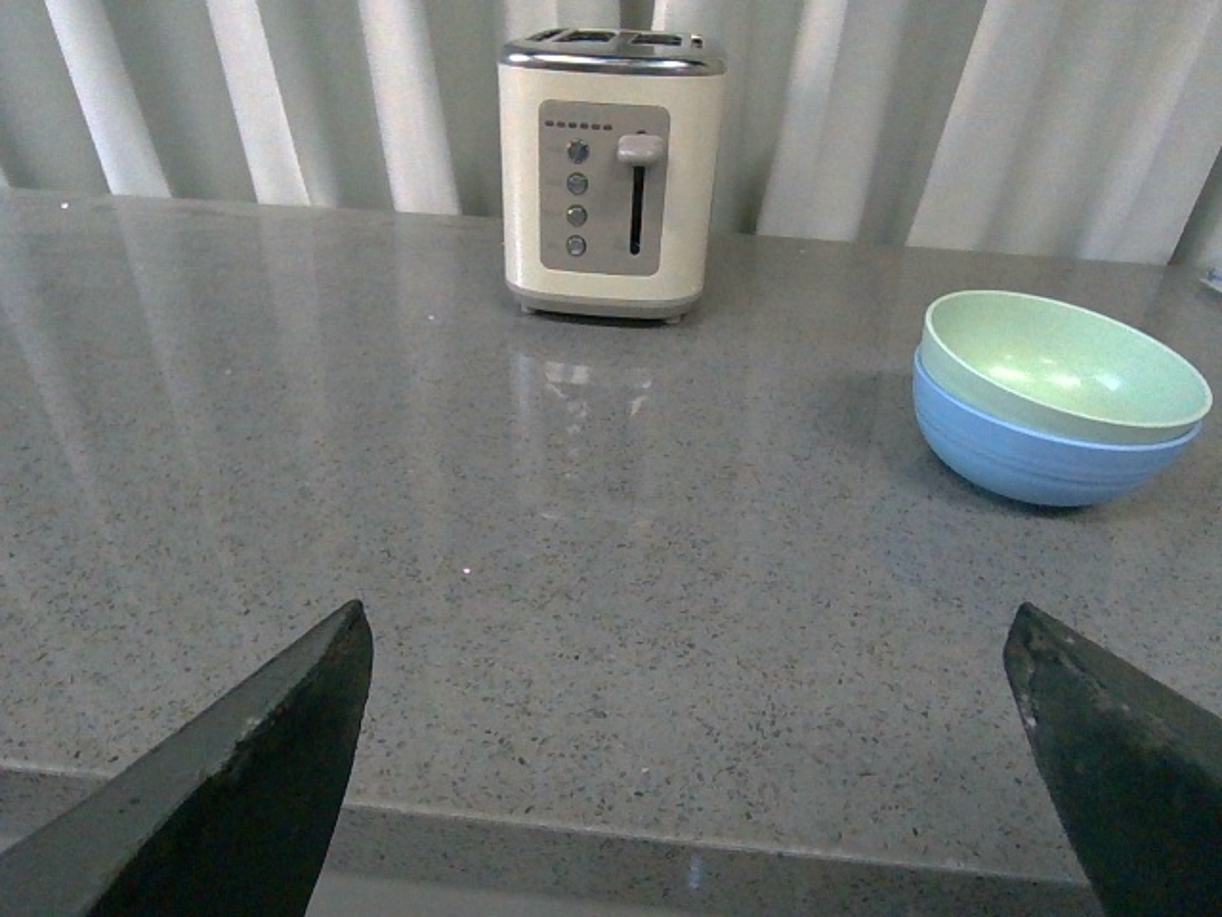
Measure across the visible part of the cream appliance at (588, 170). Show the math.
Real size ≈ 14.2 cm
Endpoints: (503, 166), (712, 178)
Size in pixels = √((712 - 503)² + (178 - 166)²) = 209 px
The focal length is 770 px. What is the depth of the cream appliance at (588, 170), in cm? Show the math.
Depth = focal length · real size / size in pixels = 770 · 14.2 / 209 = 52.3 cm
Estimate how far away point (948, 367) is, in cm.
37.0
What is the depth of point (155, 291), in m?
0.624
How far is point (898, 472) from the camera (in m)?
0.413
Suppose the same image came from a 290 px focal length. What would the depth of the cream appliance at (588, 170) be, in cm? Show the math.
Depth = focal length · real size / size in pixels = 290 · 14.2 / 209 = 19.7 cm
